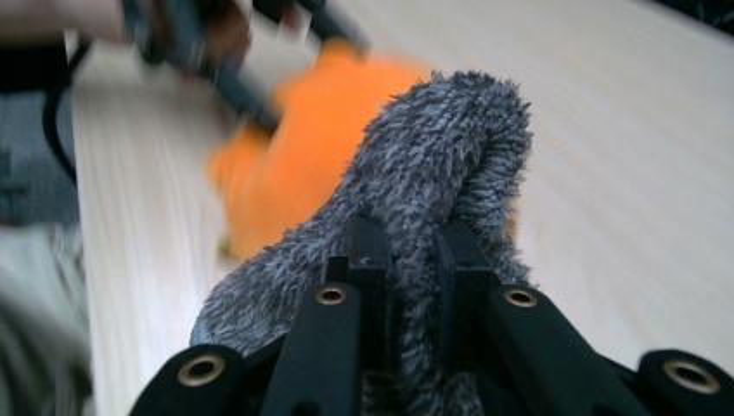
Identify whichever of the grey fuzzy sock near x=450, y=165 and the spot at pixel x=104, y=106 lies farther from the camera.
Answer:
the spot at pixel x=104, y=106
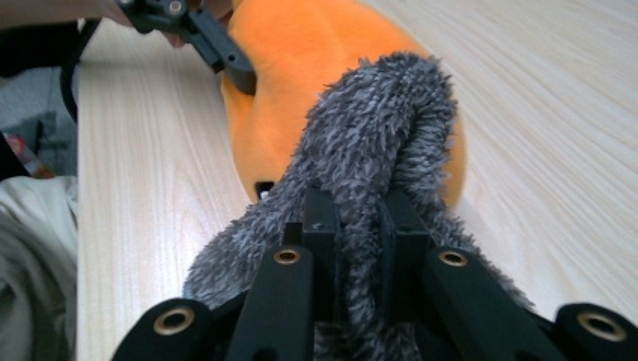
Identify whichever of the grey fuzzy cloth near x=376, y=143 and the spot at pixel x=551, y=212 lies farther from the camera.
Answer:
the spot at pixel x=551, y=212
